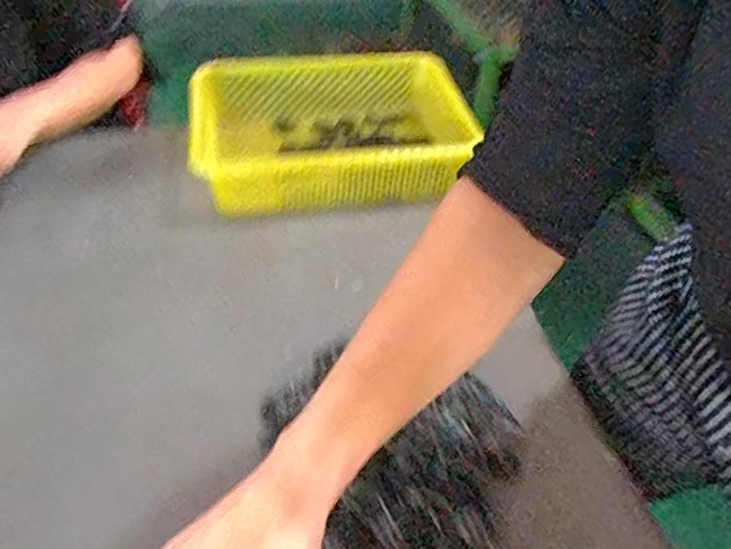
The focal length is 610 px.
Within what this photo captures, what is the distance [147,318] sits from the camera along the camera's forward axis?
0.681m

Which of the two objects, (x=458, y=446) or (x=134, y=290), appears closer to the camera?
(x=458, y=446)

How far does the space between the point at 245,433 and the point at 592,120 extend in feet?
1.615

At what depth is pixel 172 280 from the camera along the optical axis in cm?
70.6

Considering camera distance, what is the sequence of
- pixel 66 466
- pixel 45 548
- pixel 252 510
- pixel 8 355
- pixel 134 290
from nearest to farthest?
pixel 252 510, pixel 45 548, pixel 66 466, pixel 8 355, pixel 134 290

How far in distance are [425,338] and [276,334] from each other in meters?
0.367

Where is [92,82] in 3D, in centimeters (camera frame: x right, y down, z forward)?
(-38.9, -27.3, 86.5)

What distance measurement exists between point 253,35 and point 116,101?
5.929ft

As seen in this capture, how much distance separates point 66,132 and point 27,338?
1.020ft

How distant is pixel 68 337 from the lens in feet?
2.142

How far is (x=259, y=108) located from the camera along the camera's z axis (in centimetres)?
86.4

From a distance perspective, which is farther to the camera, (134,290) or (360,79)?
(360,79)

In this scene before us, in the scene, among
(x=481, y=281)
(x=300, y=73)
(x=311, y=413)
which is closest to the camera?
(x=311, y=413)

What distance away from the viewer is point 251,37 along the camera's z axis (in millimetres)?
2541

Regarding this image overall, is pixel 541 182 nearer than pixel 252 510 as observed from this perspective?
No

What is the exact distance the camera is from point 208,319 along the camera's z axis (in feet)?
2.254

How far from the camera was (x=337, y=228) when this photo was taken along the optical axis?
0.738 metres

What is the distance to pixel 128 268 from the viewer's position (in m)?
0.748

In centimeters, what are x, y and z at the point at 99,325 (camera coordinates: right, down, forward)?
(-29.1, 5.6, 66.5)

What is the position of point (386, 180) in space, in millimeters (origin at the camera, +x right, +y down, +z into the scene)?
(26, -114, 736)

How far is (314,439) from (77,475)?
0.367m

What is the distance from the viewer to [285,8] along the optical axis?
8.647ft
